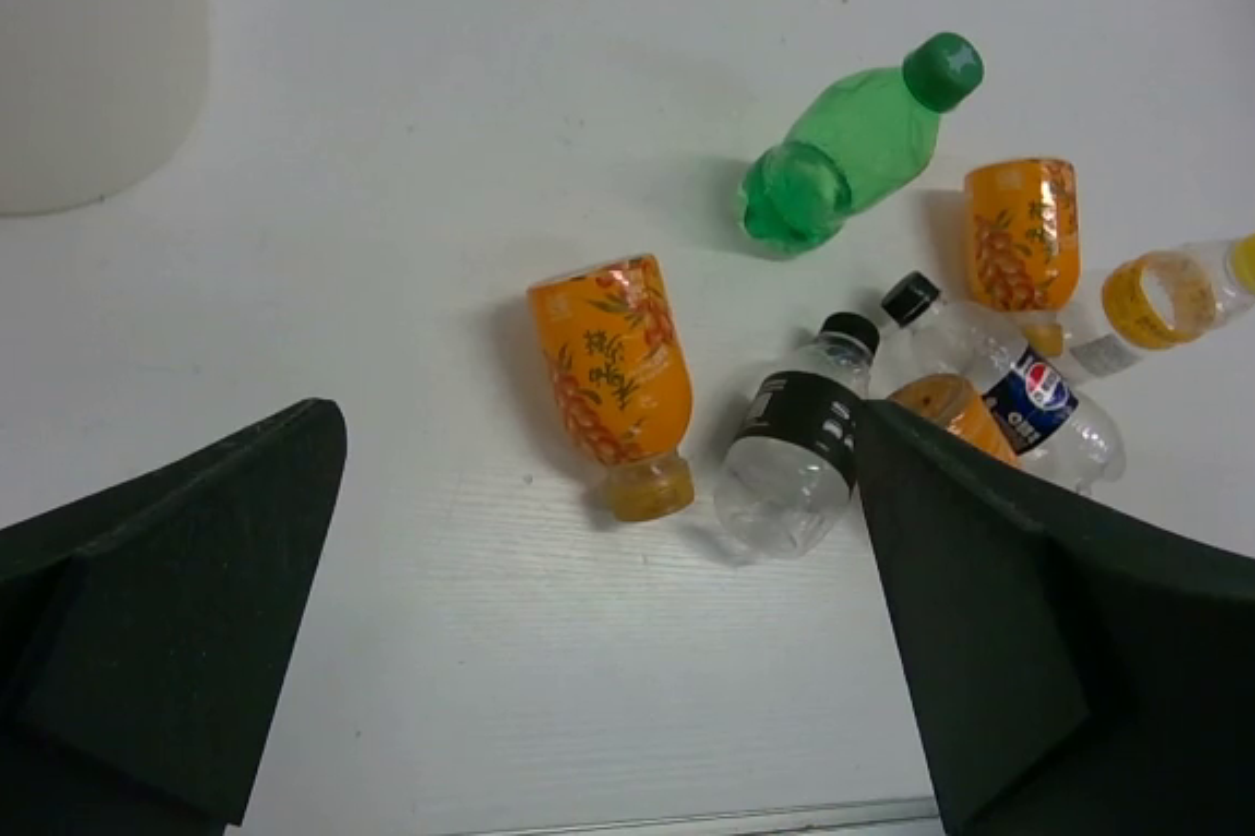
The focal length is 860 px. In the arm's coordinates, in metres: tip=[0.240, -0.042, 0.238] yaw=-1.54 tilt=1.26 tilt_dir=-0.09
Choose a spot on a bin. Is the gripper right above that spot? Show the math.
Bin: at (57, 7)
Where the gripper would land: (420, 549)
Error right in the image ~ -0.137 m
Error up in the image ~ 0.144 m
Image right, in the arm's axes = (cos(yaw), sin(yaw)) = (cos(-1.54), sin(-1.54)) = (0.031, -1.000)
Image up, in the arm's axes = (-sin(yaw), cos(yaw)) = (1.000, 0.031)
Move = error right * image right + error up * image up = -0.137 * (0.031, -1.000) + 0.144 * (1.000, 0.031) = (0.140, 0.141) m
Target = tip + move = (0.240, -0.042) + (0.140, 0.141) = (0.380, 0.099) m
Distance to move = sqrt(0.140**2 + 0.141**2) = 0.199 m
Lined up (within 0.02 m)? 0.199 >= 0.02, so no
